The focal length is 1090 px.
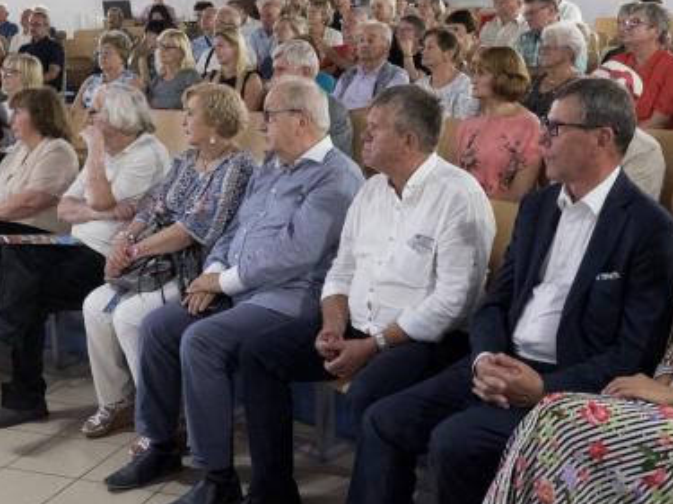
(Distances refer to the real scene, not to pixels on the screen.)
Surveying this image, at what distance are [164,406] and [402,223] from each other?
3.10 feet

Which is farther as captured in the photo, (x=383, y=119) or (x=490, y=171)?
(x=490, y=171)

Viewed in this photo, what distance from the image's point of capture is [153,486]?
3161 millimetres

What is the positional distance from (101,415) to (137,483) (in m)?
0.48

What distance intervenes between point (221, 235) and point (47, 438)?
899 millimetres

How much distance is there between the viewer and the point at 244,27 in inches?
289

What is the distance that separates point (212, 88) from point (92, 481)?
1.24m

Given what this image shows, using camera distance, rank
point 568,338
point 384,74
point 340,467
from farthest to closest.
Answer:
point 384,74 → point 340,467 → point 568,338

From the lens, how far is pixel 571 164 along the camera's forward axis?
2.29 meters

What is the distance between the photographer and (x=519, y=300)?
2399 mm

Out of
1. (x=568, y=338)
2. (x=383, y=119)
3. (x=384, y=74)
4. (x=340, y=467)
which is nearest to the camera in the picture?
(x=568, y=338)

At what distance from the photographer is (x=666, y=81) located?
4174mm

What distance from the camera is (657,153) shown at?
3.24 meters

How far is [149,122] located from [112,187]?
0.88ft

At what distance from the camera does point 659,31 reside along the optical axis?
14.5ft

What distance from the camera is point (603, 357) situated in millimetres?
2210

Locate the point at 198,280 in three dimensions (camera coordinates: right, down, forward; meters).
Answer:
(-0.41, 0.08, 3.21)

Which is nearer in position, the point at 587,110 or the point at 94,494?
the point at 587,110

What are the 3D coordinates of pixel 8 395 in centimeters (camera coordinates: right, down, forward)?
(-111, 49, 369)

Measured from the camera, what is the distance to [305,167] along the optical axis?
3.12 metres

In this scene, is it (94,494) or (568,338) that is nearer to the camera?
(568,338)

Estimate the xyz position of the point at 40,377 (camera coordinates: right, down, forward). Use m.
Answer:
(-1.02, 0.43, 3.73)

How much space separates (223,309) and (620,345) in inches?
52.8
